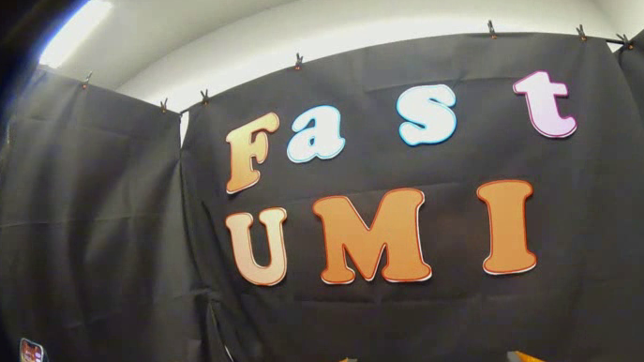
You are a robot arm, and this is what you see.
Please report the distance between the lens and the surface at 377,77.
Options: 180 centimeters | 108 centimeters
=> 108 centimeters
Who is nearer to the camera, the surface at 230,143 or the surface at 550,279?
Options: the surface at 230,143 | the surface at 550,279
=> the surface at 550,279
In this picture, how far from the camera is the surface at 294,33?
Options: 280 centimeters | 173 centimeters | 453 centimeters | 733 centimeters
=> 173 centimeters
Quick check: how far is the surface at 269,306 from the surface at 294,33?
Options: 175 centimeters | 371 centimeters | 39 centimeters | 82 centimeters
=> 175 centimeters
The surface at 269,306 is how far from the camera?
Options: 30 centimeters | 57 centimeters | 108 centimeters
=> 108 centimeters
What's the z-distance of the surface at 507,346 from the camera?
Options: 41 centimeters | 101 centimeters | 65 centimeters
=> 65 centimeters
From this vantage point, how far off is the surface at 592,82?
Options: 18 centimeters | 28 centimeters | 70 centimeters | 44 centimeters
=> 70 centimeters
